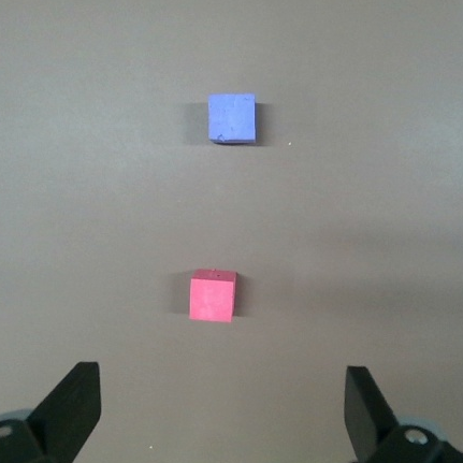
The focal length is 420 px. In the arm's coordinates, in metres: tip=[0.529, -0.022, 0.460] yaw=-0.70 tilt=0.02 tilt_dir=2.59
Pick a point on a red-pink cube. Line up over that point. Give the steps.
Red-pink cube: at (214, 287)
Spot straight below the gripper: (248, 245)
Gap right in the image ≈ -0.048 m
Gap up in the image ≈ -0.051 m
Image right, in the arm's axes = (cos(yaw), sin(yaw)) = (cos(-0.70), sin(-0.70)) = (0.765, -0.644)
Image up, in the arm's axes = (-sin(yaw), cos(yaw)) = (0.644, 0.765)
Move = gap right × image right + gap up × image up = -0.048 × (0.765, -0.644) + (-0.051) × (0.644, 0.765) = (-0.070, -0.008) m
Goal = tip + move = (0.529, -0.022) + (-0.070, -0.008) = (0.459, -0.030) m
Distance to move = √((-0.070)² + (-0.008)²) = 0.070 m
Lined up already (within 0.02 m)? 0.070 ≥ 0.02, so no
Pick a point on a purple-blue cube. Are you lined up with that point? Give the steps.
Purple-blue cube: at (230, 110)
Spot straight below the gripper: (248, 245)
Gap right in the image ≈ -0.019 m
Gap up in the image ≈ 0.187 m
Image right, in the arm's axes = (cos(yaw), sin(yaw)) = (cos(-0.70), sin(-0.70)) = (0.765, -0.644)
Image up, in the arm's axes = (-sin(yaw), cos(yaw)) = (0.644, 0.765)
Move = gap right × image right + gap up × image up = -0.019 × (0.765, -0.644) + 0.187 × (0.644, 0.765) = (0.106, 0.155) m
Goal = tip + move = (0.529, -0.022) + (0.106, 0.155) = (0.635, 0.133) m
Distance to move = √(0.106² + 0.155²) = 0.188 m
Lined up (within 0.02 m)? 0.188 ≥ 0.02, so no
